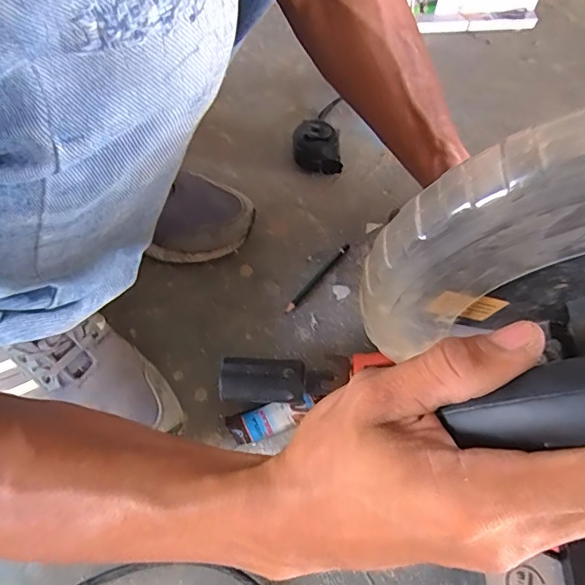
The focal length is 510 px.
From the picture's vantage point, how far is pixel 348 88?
411 mm

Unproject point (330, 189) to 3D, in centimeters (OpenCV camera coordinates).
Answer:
(4.6, -12.5, 61.6)

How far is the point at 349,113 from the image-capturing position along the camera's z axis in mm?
668

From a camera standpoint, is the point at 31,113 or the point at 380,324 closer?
the point at 31,113

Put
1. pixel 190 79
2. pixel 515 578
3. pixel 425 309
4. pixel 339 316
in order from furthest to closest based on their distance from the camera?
1. pixel 339 316
2. pixel 515 578
3. pixel 425 309
4. pixel 190 79

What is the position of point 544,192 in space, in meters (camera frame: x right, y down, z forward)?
(0.099, -0.039, 0.199)

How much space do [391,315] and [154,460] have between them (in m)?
0.150

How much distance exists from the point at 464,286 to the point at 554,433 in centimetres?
10.3

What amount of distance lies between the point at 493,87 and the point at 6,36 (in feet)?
2.322

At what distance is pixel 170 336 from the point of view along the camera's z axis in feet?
1.704

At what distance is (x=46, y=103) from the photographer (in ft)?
0.538

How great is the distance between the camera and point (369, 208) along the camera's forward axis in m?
0.604

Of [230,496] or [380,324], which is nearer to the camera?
[230,496]

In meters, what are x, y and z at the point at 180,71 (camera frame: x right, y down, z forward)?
(-0.038, -0.076, 0.174)

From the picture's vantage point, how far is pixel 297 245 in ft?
1.880

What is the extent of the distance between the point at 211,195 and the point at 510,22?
1.808 ft

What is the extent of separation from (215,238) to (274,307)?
3.77 inches

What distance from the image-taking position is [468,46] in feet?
2.426

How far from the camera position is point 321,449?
7.80 inches

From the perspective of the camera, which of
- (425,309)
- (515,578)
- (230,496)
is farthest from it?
(515,578)

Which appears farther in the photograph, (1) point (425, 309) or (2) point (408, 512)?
(1) point (425, 309)

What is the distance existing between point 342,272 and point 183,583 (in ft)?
1.085

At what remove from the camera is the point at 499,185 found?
0.672 ft
